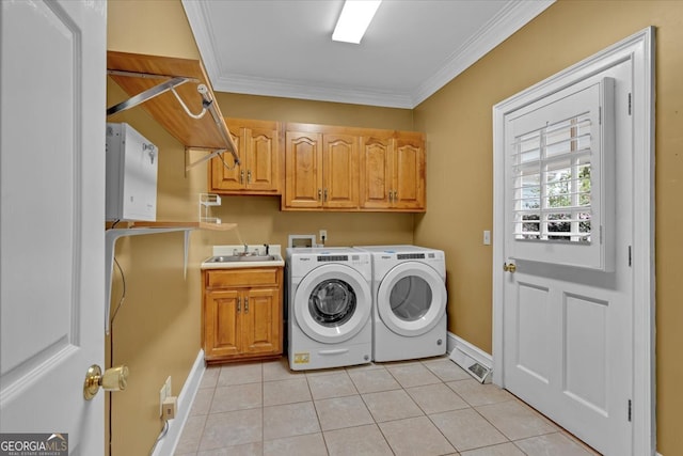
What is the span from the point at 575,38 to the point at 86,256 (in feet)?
7.88

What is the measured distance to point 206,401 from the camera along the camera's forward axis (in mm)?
2111

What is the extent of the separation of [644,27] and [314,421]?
2628 mm

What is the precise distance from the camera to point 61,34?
0.51 metres

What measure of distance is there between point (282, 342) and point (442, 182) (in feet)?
6.86

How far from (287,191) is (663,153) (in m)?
2.50

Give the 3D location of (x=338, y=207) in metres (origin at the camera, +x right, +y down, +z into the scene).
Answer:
(-0.03, -0.20, 3.11)

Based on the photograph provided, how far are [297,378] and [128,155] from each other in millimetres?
2074

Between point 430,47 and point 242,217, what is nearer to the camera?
point 430,47

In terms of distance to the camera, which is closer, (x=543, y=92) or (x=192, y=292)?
(x=543, y=92)

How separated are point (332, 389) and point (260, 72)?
2830mm

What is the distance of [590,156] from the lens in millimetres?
1606

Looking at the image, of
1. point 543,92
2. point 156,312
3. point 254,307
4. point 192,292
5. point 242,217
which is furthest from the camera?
point 242,217

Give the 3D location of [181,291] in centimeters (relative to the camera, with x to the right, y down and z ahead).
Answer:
(-99, 39, 196)

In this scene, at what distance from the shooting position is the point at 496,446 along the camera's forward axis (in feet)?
5.49

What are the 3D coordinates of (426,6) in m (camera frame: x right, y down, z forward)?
(0.57, -1.48, 2.12)

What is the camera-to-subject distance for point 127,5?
111 centimetres

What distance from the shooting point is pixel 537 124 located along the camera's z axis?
1925 mm

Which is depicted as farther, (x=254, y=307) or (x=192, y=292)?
(x=254, y=307)

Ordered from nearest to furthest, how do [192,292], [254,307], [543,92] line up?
[543,92], [192,292], [254,307]

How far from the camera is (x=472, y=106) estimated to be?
2629 mm

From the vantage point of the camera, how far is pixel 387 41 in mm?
2525

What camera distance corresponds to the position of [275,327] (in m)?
2.71
